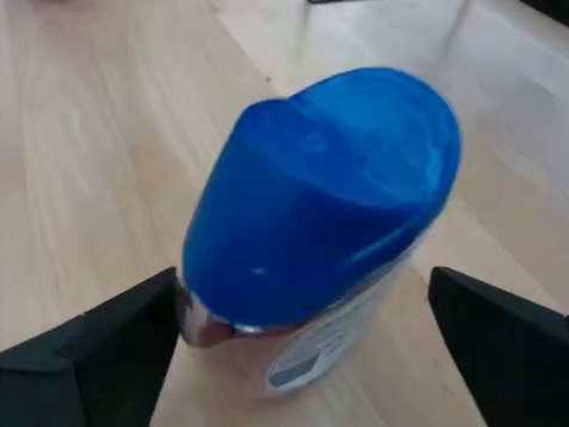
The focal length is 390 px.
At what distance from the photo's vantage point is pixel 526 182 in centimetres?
20.8

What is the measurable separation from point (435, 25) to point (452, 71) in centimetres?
7.3

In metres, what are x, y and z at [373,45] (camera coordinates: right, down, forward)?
(0.066, -0.125, 0.288)

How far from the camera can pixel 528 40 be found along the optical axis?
32.5 centimetres

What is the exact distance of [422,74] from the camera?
0.269 m

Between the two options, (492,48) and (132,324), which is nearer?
(132,324)

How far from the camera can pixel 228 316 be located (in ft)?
0.260

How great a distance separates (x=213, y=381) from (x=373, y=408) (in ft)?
0.174

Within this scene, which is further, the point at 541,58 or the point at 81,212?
the point at 541,58

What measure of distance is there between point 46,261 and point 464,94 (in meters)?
0.259

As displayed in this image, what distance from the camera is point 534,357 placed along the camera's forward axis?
0.071 m

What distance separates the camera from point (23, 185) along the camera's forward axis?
16.5 cm

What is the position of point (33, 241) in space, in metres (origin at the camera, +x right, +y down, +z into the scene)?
(-0.100, 0.011, 0.148)

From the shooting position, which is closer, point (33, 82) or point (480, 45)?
point (33, 82)

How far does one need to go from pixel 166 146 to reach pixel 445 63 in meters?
0.213

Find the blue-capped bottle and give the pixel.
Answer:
(317, 256)

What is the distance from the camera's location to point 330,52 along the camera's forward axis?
0.273 m

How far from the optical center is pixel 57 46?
238 millimetres
